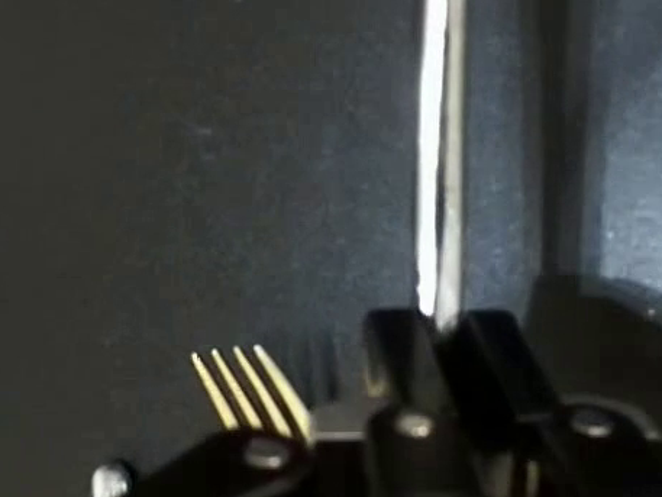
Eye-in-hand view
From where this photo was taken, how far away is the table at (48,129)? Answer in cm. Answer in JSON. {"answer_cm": 27.8}
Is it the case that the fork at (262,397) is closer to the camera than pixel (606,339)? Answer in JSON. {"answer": false}
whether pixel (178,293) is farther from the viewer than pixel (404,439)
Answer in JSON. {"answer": true}
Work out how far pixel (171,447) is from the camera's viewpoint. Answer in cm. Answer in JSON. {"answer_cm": 26.0}
